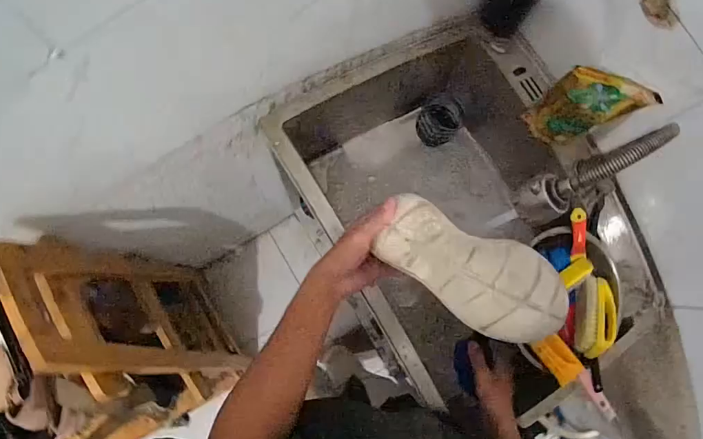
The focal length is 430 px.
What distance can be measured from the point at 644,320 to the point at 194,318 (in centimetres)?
112.5

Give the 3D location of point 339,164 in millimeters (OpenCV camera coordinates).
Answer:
(-22, -103, 789)

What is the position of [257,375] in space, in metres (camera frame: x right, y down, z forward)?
(-0.095, 0.154, 0.396)

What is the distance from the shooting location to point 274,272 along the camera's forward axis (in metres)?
1.295

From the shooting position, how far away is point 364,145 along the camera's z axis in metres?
0.798

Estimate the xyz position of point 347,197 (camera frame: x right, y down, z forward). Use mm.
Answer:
(-8, -42, 783)

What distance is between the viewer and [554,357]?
469 millimetres

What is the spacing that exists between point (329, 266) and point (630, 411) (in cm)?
86.3

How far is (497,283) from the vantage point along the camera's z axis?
16.21 inches

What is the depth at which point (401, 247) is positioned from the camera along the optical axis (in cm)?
47.2

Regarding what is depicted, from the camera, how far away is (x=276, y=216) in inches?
48.91

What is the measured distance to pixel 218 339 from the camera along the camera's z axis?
118.8 cm

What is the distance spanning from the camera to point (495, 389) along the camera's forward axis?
508mm

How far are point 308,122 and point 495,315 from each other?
17.48 inches

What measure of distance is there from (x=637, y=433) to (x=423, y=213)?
0.904 meters

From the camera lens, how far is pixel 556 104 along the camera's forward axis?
51.8cm
